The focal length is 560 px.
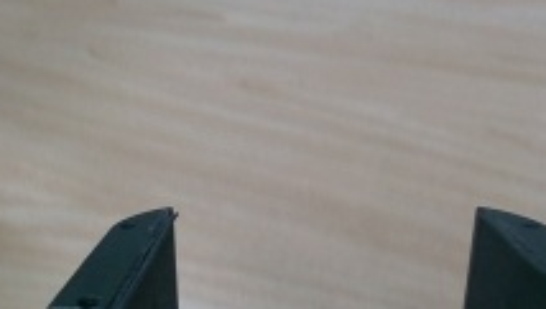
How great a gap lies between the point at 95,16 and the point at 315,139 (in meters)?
0.17

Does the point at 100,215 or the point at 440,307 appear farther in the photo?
the point at 100,215

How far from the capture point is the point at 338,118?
0.25m

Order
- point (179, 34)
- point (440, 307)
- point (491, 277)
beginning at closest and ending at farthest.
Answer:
point (491, 277) < point (440, 307) < point (179, 34)

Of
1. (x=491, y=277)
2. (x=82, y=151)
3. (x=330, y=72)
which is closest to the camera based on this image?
(x=491, y=277)

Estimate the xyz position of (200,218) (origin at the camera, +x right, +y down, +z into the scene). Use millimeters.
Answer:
(-28, 25, 213)

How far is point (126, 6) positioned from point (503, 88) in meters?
0.22

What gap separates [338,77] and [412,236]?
0.10 meters

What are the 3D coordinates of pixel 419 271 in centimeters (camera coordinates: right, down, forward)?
(5.1, 4.1, 18.8)

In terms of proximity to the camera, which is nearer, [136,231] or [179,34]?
[136,231]

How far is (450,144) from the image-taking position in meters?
0.23

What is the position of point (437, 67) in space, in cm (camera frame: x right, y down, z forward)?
(7.9, -4.1, 27.3)

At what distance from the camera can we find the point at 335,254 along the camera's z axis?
0.643 ft

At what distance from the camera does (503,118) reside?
9.52 inches

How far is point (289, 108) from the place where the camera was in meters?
0.26

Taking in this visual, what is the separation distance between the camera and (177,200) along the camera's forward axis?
22.1 cm

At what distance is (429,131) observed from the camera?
0.24 metres

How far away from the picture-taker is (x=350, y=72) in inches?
10.81

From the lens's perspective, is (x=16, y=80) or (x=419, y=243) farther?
(x=16, y=80)

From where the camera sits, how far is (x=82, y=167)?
0.785 feet

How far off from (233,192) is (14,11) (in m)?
0.21

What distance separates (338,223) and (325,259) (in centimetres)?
1.7

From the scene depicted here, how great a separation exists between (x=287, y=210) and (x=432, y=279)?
6.0cm
